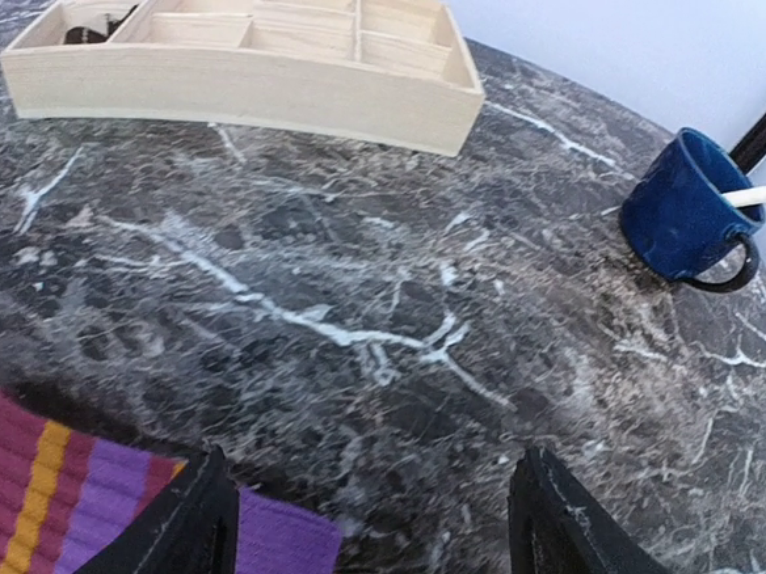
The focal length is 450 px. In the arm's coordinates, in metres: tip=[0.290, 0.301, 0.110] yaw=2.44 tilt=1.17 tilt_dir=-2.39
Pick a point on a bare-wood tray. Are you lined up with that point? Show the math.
Bare-wood tray: at (375, 71)
Where the gripper would land if lowered vertically: (314, 516)
Error right in the image ≈ 0.011 m
Error up in the image ≈ 0.223 m
Image right, in the arm's axes = (cos(yaw), sin(yaw)) = (cos(2.44), sin(2.44)) = (-0.764, 0.645)
Image up, in the arm's axes = (-sin(yaw), cos(yaw)) = (-0.645, -0.764)
Move = error right · image right + error up · image up = 0.011 · (-0.764, 0.645) + 0.223 · (-0.645, -0.764) = (-0.152, -0.163) m
Target = tip + move = (0.290, 0.301) + (-0.152, -0.163) = (0.138, 0.138) m
Distance to move = √((-0.152)² + (-0.163)²) = 0.223 m
Lined up (within 0.02 m)? 0.223 ≥ 0.02, so no
